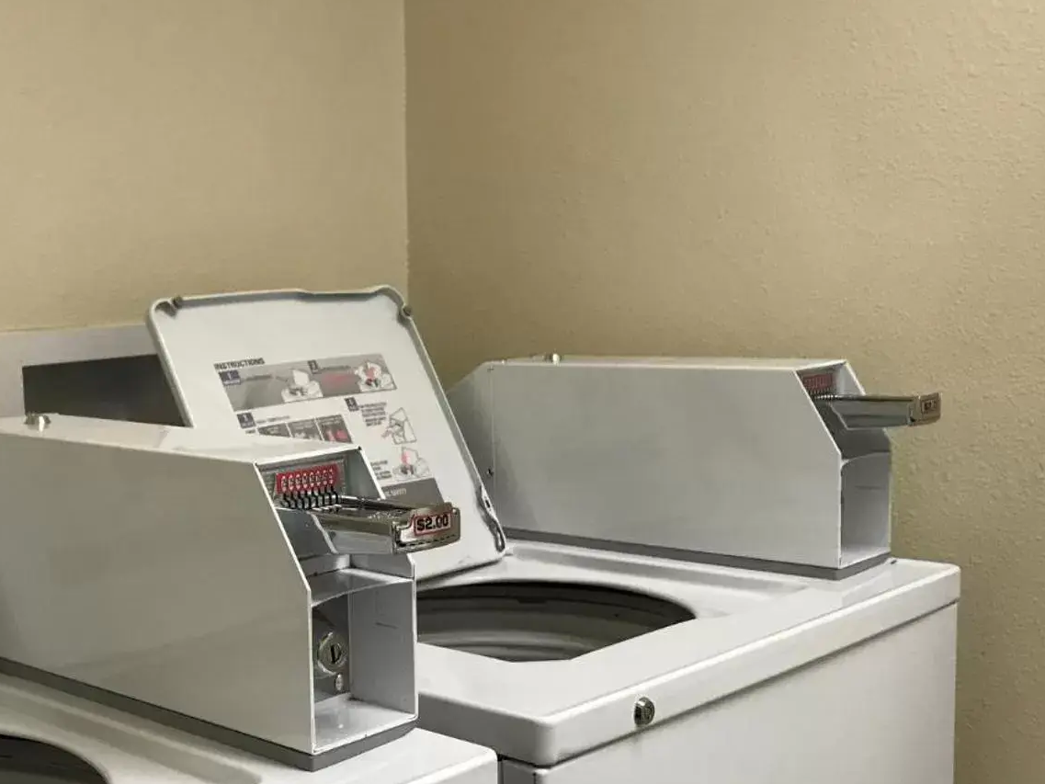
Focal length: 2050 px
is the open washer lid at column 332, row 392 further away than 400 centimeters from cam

No

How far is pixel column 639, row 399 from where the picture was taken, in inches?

Estimated at 75 inches.

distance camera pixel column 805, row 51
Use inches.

The depth is 75 inches.

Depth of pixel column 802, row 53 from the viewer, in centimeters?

Pixel column 802, row 53 sits about 191 centimeters away.

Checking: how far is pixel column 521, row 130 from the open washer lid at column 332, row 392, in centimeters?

Close to 43 centimeters.

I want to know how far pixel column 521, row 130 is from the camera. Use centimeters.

It's about 217 centimeters away.

